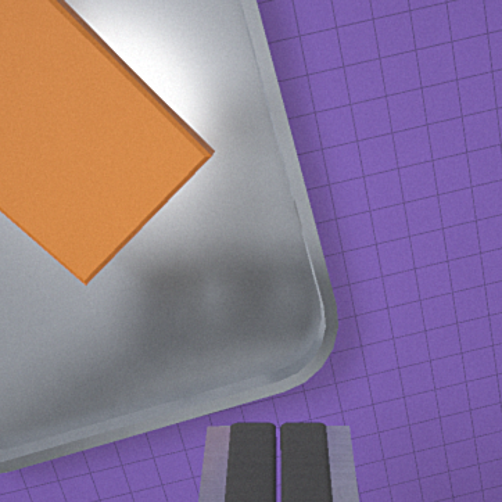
gripper has to go right for the tray at column 161, row 303? Return a boolean. False
Give me the side offset to the point at column 14, row 78, measured from the fingertips. Left by 61 mm
Left or right of the claw is the block at column 50, row 125? Left
Looking at the image, is the point at column 79, row 326 situated on the gripper's left or right? Left
By how much should the gripper move forward to bring its tips level with the block at column 50, row 125? 51 mm
